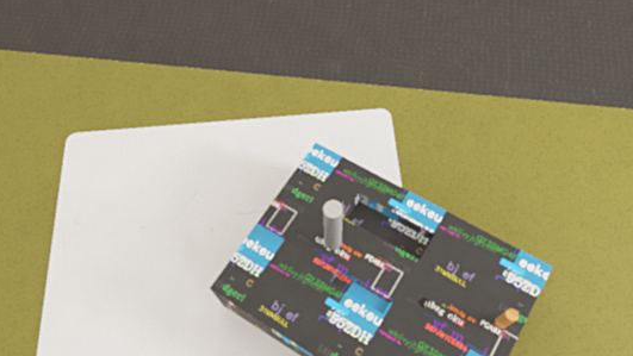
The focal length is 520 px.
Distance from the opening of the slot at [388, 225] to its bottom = 13 mm
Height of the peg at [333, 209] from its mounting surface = 58 mm
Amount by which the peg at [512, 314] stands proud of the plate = 23 mm
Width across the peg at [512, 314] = 8 mm
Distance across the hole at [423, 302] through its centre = 7 mm
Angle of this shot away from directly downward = 28°
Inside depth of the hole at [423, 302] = 3 mm
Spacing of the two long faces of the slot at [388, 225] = 23 mm
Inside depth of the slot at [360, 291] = 3 mm
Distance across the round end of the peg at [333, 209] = 12 mm
